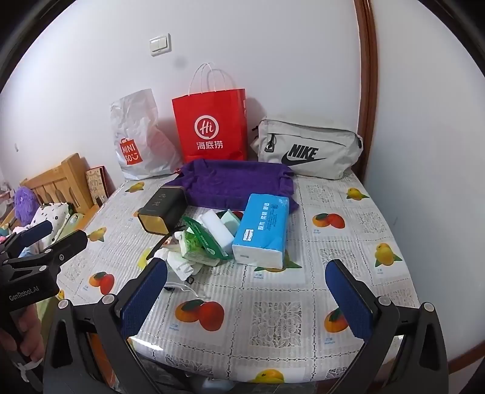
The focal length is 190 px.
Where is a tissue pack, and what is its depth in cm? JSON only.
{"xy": [264, 230], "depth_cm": 32.9}
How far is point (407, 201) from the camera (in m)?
0.43
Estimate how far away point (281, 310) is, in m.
0.26
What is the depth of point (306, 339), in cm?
21.8
